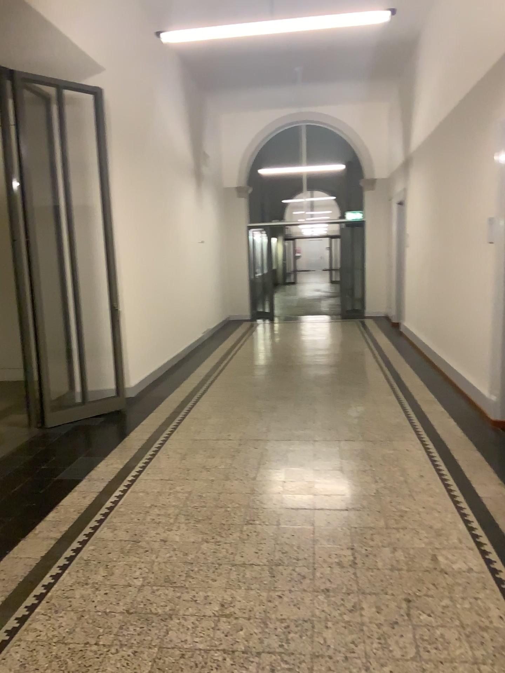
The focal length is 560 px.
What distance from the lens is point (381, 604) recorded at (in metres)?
2.38

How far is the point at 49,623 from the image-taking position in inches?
92.9

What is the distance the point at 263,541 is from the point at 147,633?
83 cm

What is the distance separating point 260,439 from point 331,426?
0.67 m

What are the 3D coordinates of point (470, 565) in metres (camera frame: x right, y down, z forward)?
(1.05, 1.13, 2.66)

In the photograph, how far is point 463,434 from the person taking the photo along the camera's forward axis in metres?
4.42

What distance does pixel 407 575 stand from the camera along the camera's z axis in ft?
8.50

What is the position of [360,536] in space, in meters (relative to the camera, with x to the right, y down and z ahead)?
(0.58, 1.10, 2.95)

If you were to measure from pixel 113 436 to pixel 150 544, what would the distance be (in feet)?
6.18

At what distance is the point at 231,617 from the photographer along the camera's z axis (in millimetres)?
2342

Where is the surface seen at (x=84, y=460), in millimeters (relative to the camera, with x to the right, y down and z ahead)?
(-1255, 983, 4188)

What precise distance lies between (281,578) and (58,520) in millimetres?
1421

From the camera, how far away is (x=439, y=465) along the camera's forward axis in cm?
384

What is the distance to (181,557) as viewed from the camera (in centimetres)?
281

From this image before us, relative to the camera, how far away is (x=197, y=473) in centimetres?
387

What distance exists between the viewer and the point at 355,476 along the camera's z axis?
12.3 feet
